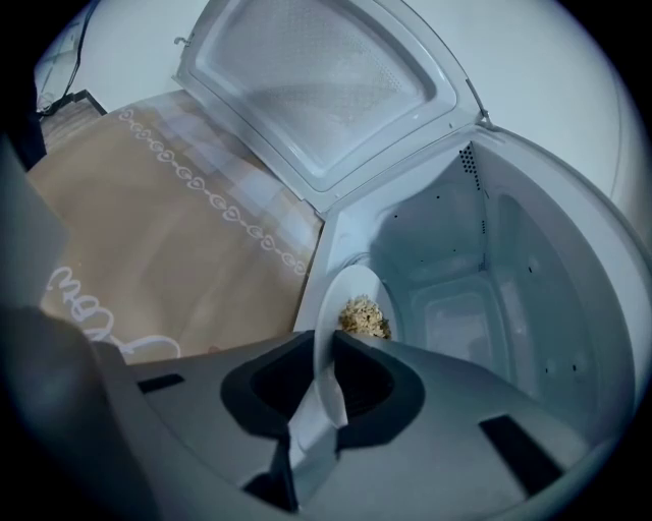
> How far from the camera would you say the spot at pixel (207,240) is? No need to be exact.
12 centimetres
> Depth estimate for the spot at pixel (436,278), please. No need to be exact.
29 centimetres
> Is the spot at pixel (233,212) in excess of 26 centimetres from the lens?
no
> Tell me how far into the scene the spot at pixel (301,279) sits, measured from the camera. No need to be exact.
19 centimetres
